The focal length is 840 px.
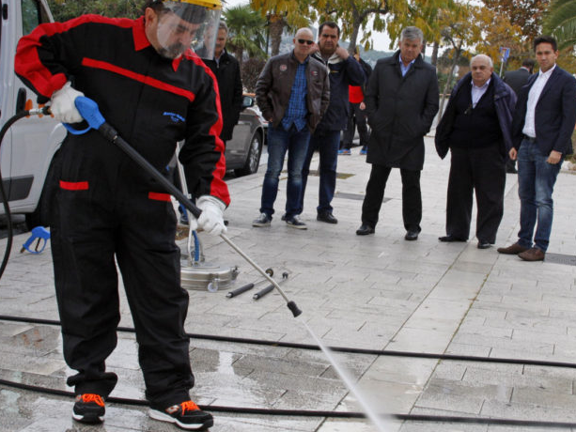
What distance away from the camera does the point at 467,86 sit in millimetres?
8090

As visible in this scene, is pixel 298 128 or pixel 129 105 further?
pixel 298 128

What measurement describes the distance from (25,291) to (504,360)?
123 inches

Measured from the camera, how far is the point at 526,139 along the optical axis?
25.1 feet

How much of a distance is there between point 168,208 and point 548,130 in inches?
187

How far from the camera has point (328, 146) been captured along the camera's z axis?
8.81 metres

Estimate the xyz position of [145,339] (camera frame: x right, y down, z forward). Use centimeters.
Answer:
(-61, 53, 359)

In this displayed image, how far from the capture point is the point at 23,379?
4.03 metres

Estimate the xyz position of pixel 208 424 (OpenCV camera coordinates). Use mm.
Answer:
(-335, 873, 3520)

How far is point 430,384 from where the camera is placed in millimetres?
4291

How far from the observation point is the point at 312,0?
8558mm

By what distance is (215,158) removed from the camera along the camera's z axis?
146 inches

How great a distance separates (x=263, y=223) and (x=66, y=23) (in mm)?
4928

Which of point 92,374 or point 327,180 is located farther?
point 327,180

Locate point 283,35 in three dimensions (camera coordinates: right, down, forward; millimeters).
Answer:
(-203, -7832, 36079)

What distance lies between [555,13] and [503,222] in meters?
10.3

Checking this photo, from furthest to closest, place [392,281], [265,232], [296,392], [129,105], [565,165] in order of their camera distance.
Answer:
[565,165]
[265,232]
[392,281]
[296,392]
[129,105]

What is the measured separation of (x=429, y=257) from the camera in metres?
7.49

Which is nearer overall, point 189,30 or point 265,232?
point 189,30

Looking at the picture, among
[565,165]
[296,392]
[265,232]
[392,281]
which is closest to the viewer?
[296,392]

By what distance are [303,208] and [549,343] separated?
4.17m

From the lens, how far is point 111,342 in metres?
3.63

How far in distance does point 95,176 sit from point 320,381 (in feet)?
5.25
